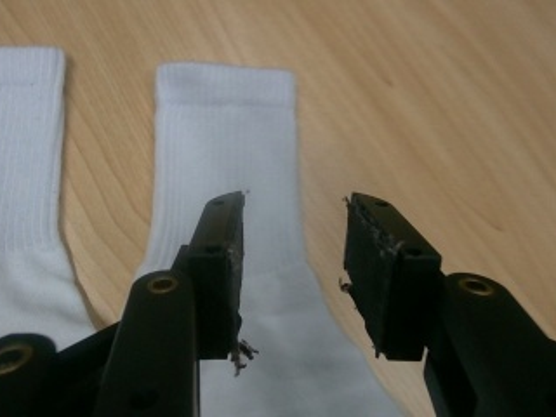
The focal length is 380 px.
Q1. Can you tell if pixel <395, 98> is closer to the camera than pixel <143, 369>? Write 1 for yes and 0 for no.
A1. 0

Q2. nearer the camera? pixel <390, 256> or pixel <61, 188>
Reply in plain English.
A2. The closer one is pixel <390, 256>.

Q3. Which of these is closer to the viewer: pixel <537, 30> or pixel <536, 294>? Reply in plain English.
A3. Looks like pixel <536, 294>.

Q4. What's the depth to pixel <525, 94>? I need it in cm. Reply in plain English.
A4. It's roughly 24.0 cm from the lens.

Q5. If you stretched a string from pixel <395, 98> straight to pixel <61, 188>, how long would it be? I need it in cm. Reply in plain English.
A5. I get 18.0 cm.

